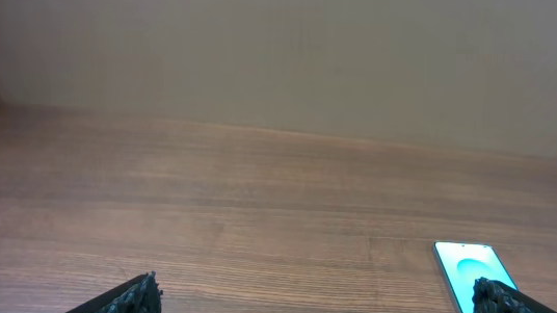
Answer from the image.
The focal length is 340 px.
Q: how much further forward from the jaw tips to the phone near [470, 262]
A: About 21.3 cm, forward only.
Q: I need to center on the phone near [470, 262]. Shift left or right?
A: Looks like right.
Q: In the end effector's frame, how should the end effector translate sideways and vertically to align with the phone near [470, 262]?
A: Move the gripper 15.8 cm right and 17.0 cm down.
